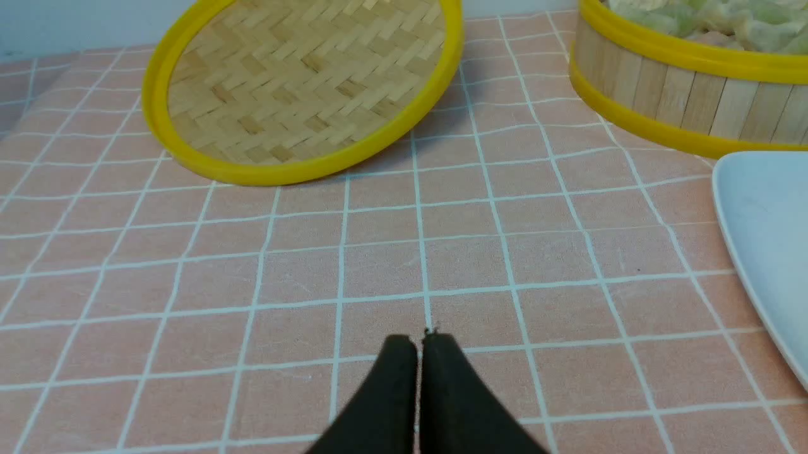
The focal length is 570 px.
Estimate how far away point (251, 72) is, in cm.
45.7
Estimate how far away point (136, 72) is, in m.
0.55
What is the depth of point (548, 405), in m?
0.26
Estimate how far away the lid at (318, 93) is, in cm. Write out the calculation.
True size ≈ 22.3 cm
Edge pixels: (142, 93), (444, 93)
Size in the image = 444 - 142 = 302 px
Distance = focal length * true size / size in the image = 570 * 22.3 / 302 = 42.1 cm
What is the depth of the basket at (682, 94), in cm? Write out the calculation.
True size ≈ 7.0 cm
Edge pixels: (673, 147), (701, 44)
Size in the image = sqrt((701 - 673)^2 + (147 - 44)^2) = 107 px
Distance = focal length * true size / size in the image = 570 * 7.0 / 107 = 37.3 cm
